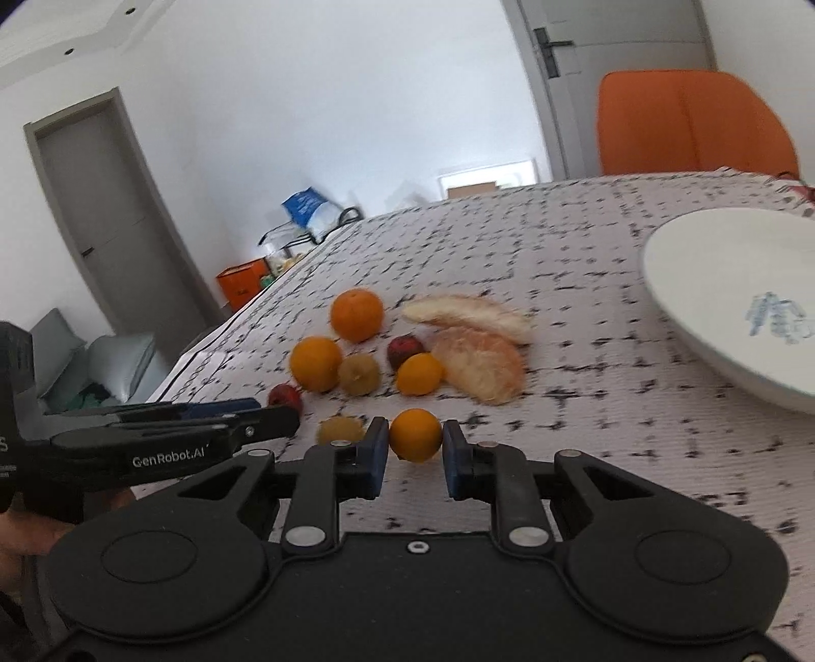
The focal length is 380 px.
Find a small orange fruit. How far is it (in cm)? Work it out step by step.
Position in the image: (357, 311)
Edge pixels: (333, 328), (381, 301)
Apparent size = sqrt((381 - 333)^2 + (328 - 301)^2) = 55 px
Physical size: about 4.1 cm
Distance from the camera = focal length * physical size / apparent size = 380 * 4.1 / 55 = 28.3 cm
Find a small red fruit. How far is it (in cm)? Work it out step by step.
Position in the image: (408, 346)
Edge pixels: (387, 359), (418, 339)
Apparent size = sqrt((418 - 387)^2 + (359 - 339)^2) = 37 px
Physical size: about 2.3 cm
Distance from the camera = focal length * physical size / apparent size = 380 * 2.3 / 37 = 23.6 cm
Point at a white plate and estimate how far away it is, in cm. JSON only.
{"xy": [731, 276], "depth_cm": 19.2}
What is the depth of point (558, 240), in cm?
31.5
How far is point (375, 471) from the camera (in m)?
0.095
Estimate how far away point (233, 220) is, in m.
2.250
